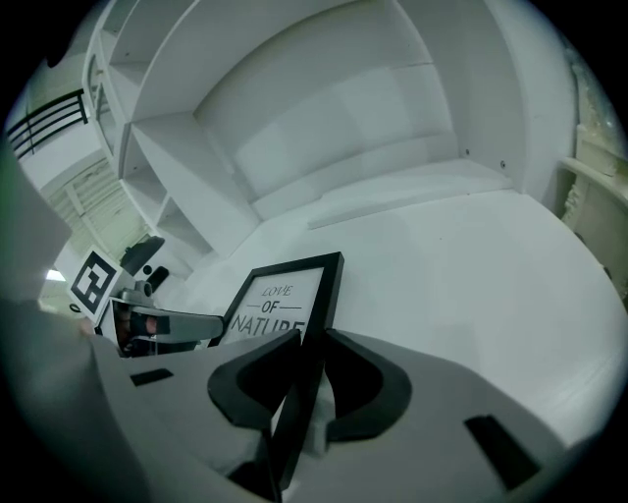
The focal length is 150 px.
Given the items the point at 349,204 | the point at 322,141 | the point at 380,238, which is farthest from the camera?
the point at 322,141

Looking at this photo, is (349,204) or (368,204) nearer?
(368,204)

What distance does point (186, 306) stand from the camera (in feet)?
1.039

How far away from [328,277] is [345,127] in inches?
16.09

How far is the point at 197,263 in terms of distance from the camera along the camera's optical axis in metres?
0.543

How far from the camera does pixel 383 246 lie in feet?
0.599

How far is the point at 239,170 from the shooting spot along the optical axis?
1.556 feet

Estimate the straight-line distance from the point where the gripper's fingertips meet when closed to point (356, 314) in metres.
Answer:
0.053

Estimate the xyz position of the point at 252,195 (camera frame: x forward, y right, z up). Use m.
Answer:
(0.532, -0.245, 0.235)

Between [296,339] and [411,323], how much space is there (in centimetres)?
9.3

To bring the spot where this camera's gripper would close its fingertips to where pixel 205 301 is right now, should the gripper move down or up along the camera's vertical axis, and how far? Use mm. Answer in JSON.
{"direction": "down", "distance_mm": 52}

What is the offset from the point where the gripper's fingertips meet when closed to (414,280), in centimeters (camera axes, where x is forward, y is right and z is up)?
(2.3, 10.4, 2.8)

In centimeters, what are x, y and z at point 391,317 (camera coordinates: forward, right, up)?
(11.5, 6.5, -5.4)

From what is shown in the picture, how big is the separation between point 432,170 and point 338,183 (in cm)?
24.9

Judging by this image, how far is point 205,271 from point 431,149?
76.3 centimetres

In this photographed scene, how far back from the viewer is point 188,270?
2.432 feet

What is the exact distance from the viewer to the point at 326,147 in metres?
0.368

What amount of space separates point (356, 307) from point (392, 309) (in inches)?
1.31

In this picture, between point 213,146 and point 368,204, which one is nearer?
point 368,204

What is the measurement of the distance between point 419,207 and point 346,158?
0.269m

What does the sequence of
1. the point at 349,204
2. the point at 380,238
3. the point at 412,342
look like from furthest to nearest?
the point at 349,204, the point at 380,238, the point at 412,342

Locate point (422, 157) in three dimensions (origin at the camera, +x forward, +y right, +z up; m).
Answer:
(0.296, 0.278, 0.254)

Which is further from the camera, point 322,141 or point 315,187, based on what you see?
point 315,187

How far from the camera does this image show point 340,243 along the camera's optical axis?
22.8cm

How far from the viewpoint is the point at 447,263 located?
4.80 inches

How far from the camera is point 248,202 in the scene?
539 millimetres

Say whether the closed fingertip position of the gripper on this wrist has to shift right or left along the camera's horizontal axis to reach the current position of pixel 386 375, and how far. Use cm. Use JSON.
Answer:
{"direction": "right", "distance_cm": 3.7}
